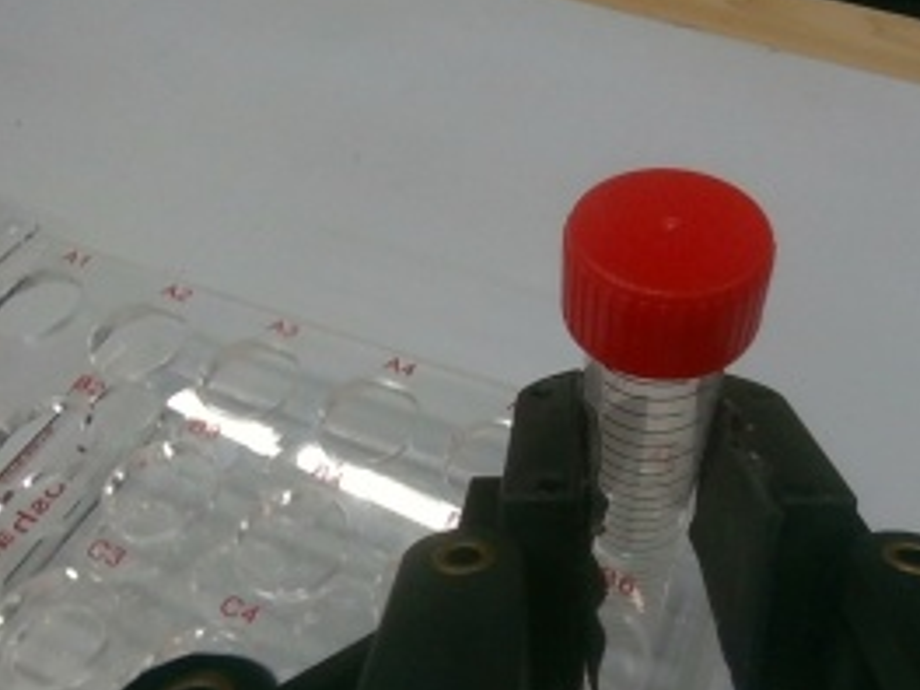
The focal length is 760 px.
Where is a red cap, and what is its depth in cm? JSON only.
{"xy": [669, 243], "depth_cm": 5.9}
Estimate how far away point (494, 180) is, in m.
0.274
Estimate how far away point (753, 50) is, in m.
0.329
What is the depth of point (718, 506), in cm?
8.6
